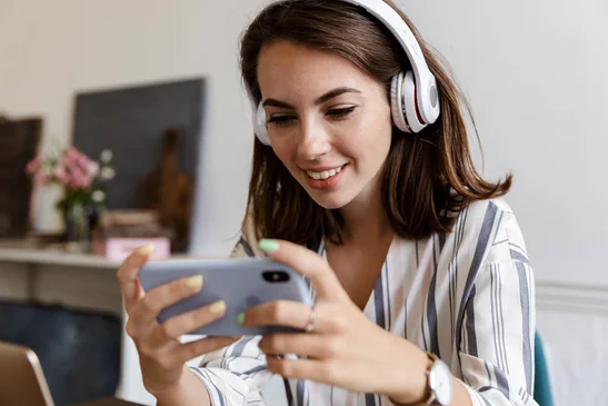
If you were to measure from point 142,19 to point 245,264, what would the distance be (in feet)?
7.55

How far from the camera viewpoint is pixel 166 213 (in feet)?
7.98

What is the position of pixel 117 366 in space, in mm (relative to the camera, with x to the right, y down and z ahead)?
(-726, 635, 2503)

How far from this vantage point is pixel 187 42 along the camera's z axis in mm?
2490

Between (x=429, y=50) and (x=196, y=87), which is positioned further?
(x=196, y=87)

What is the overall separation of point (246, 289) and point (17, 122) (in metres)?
2.89

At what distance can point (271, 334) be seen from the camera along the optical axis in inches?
25.4

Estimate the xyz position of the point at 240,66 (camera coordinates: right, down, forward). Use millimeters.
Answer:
(-115, -249, 1173)

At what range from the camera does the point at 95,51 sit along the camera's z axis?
2852 mm

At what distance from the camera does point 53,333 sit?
267 cm

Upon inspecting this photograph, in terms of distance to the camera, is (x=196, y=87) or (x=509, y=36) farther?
(x=196, y=87)

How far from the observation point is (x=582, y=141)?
1.57 meters

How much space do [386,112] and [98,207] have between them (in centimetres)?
188

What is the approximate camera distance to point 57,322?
2679 mm

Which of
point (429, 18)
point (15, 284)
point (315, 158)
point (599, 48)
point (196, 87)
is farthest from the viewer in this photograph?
point (15, 284)

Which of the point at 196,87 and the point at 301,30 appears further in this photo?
the point at 196,87

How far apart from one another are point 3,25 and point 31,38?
26 cm

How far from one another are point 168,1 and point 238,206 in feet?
3.00

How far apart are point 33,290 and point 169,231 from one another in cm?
118

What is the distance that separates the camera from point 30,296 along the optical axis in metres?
3.10

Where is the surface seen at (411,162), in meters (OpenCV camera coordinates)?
(0.18, -0.07, 1.08)

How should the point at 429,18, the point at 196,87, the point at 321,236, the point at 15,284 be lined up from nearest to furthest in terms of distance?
the point at 321,236
the point at 429,18
the point at 196,87
the point at 15,284

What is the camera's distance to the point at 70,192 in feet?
8.36
